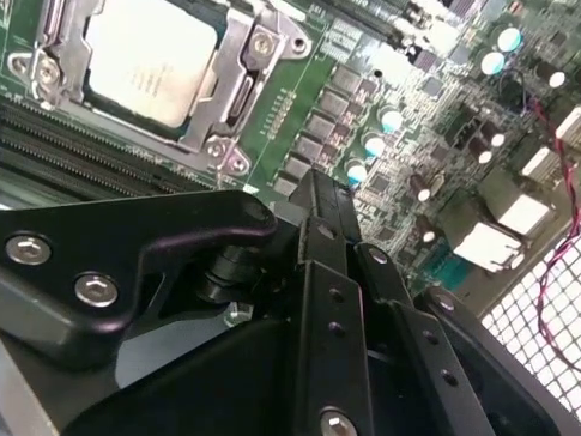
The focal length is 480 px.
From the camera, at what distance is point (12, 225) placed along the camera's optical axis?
2.87 inches

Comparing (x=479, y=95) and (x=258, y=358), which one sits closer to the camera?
(x=258, y=358)

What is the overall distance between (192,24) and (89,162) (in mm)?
78

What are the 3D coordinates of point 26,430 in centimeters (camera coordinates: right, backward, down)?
(-3.6, -6.4, 2.9)

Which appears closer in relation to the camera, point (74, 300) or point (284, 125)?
point (74, 300)

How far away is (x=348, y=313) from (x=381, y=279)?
28 millimetres

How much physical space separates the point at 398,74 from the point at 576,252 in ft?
0.30

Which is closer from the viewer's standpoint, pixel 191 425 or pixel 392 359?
pixel 191 425

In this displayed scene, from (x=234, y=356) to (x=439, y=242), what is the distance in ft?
0.56

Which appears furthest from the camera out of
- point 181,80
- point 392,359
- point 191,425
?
point 181,80

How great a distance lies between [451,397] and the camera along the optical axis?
0.08 m

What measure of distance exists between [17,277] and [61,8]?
142 mm

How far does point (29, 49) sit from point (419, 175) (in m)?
0.17

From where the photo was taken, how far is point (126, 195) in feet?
0.72

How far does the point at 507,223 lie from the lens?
0.19 meters

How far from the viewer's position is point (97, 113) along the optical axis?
191 mm

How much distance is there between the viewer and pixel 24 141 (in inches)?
7.89

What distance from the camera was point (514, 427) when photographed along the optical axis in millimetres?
93

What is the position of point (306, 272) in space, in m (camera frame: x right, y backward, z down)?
(0.003, -0.096, 0.011)

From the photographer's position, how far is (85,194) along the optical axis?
0.22 m

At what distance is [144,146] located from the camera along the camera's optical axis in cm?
20.3

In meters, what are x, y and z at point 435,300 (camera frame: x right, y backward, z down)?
(0.036, -0.116, 0.020)

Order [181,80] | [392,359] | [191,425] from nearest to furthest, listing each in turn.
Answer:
[191,425]
[392,359]
[181,80]
